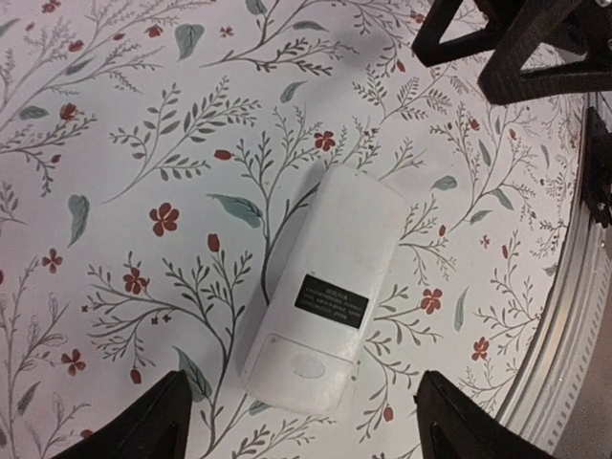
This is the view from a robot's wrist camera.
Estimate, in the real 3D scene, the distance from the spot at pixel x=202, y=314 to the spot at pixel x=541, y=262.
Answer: Approx. 28.1 cm.
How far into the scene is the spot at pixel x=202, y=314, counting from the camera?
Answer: Approx. 15.7 cm.
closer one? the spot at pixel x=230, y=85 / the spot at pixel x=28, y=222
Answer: The spot at pixel x=28, y=222.
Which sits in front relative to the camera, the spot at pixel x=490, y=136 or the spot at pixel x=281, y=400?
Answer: The spot at pixel x=281, y=400.
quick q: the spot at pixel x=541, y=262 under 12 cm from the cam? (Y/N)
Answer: N.
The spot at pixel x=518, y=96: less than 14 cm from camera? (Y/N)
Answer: Y.
